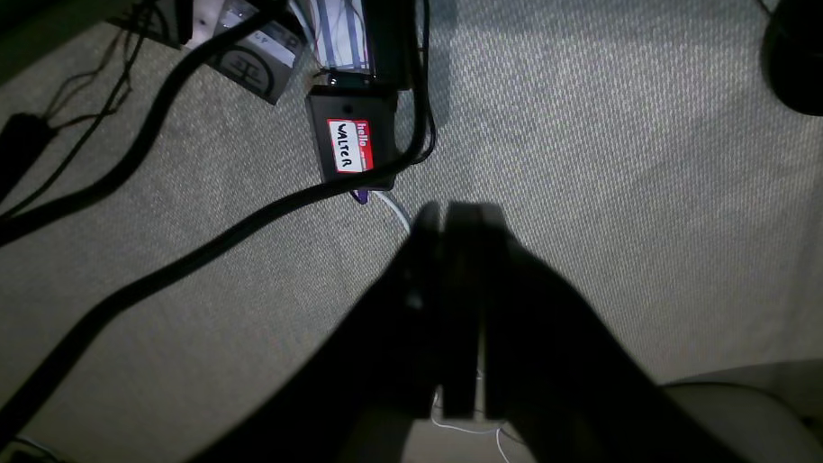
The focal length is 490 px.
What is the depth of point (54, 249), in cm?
82.7
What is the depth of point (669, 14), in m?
0.57
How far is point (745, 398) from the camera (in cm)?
113.7
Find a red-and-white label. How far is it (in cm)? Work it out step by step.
Location: (349, 135)
Endpoints: (347, 119), (354, 172)
Apparent size = √((354 − 347)² + (172 − 119)²) = 53 px
True size ≈ 6.5 cm
Depth = focal length × true size ÷ apparent size = 490 × 6.5 ÷ 53 = 60.1 cm
